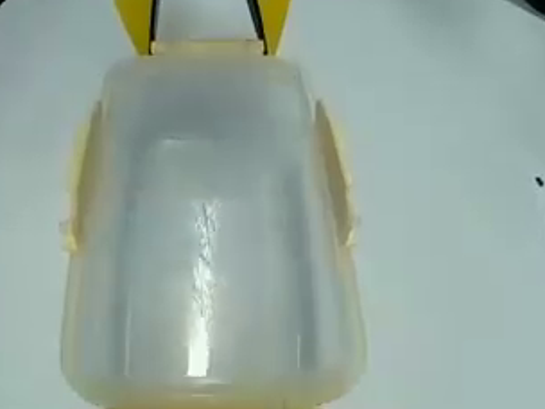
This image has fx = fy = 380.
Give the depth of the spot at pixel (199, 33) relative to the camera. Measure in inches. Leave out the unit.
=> 12.8
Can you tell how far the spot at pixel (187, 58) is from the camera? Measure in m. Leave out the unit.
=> 0.195
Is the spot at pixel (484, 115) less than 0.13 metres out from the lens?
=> no
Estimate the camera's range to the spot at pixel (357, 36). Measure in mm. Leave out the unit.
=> 364
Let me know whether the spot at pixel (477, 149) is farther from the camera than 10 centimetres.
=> yes
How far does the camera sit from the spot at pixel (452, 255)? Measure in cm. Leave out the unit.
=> 24.1
